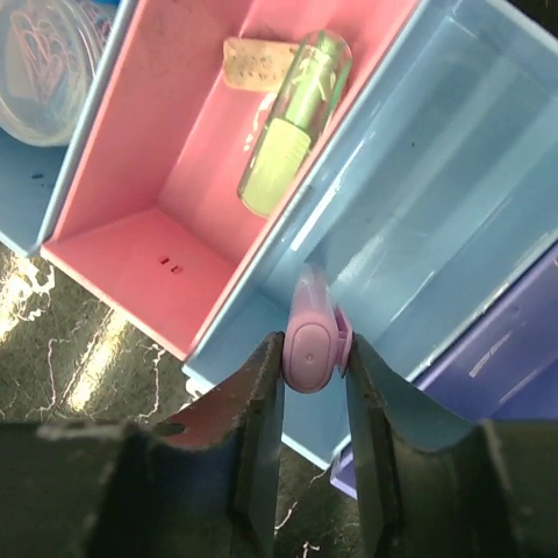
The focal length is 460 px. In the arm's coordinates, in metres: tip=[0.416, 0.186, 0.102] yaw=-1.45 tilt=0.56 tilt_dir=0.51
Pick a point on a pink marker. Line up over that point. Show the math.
Pink marker: pixel (320, 331)
Where the gripper would land: (315, 343)
Gap right in the picture ~ 0.007 m
Gap up in the picture ~ 0.016 m
Picture right, in the arm's axes = (cos(yaw), sin(yaw)) = (cos(-1.45), sin(-1.45)) = (0.121, -0.993)
Picture up, in the arm's axes = (-sin(yaw), cos(yaw)) = (0.993, 0.121)
Move = gap right * picture right + gap up * picture up = 0.007 * (0.121, -0.993) + 0.016 * (0.993, 0.121) = (0.017, -0.005) m
New position = tip + move = (0.416, 0.186) + (0.017, -0.005) = (0.433, 0.181) m
Length of the move = sqrt(0.017**2 + (-0.005)**2) = 0.018 m
Lined up to begin with (within 0.02 m)? 0.018 < 0.02, so yes
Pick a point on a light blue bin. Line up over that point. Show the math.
Light blue bin: pixel (483, 138)
Where the gripper would land: (315, 343)
Gap right in the picture ~ 0.053 m
Gap up in the picture ~ 0.060 m
Picture right, in the arm's axes = (cos(yaw), sin(yaw)) = (cos(-1.45), sin(-1.45)) = (0.121, -0.993)
Picture up, in the arm's axes = (-sin(yaw), cos(yaw)) = (0.993, 0.121)
Move = gap right * picture right + gap up * picture up = 0.053 * (0.121, -0.993) + 0.060 * (0.993, 0.121) = (0.066, -0.045) m
New position = tip + move = (0.416, 0.186) + (0.066, -0.045) = (0.482, 0.141) m
Length of the move = sqrt(0.066**2 + (-0.045)**2) = 0.080 m
Lined up to begin with (within 0.02 m)? 0.080 >= 0.02, so no
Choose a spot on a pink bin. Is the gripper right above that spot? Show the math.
Pink bin: pixel (157, 233)
Where the gripper would land: (315, 343)
Gap right in the picture ~ -0.099 m
Gap up in the picture ~ 0.016 m
Picture right, in the arm's axes = (cos(yaw), sin(yaw)) = (cos(-1.45), sin(-1.45)) = (0.121, -0.993)
Picture up, in the arm's axes = (-sin(yaw), cos(yaw)) = (0.993, 0.121)
Move = gap right * picture right + gap up * picture up = -0.099 * (0.121, -0.993) + 0.016 * (0.993, 0.121) = (0.004, 0.100) m
New position = tip + move = (0.416, 0.186) + (0.004, 0.100) = (0.420, 0.286) m
Length of the move = sqrt(0.004**2 + 0.100**2) = 0.100 m
Lined up (within 0.02 m)? 0.100 >= 0.02, so no
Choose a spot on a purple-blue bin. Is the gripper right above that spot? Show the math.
Purple-blue bin: pixel (539, 357)
Where the gripper would land: (315, 343)
Gap right in the picture ~ 0.091 m
Gap up in the picture ~ -0.043 m
Picture right, in the arm's axes = (cos(yaw), sin(yaw)) = (cos(-1.45), sin(-1.45)) = (0.121, -0.993)
Picture up, in the arm's axes = (-sin(yaw), cos(yaw)) = (0.993, 0.121)
Move = gap right * picture right + gap up * picture up = 0.091 * (0.121, -0.993) + (-0.043) * (0.993, 0.121) = (-0.032, -0.096) m
New position = tip + move = (0.416, 0.186) + (-0.032, -0.096) = (0.384, 0.090) m
Length of the move = sqrt((-0.032)**2 + (-0.096)**2) = 0.101 m
Lined up (within 0.02 m)? 0.101 >= 0.02, so no
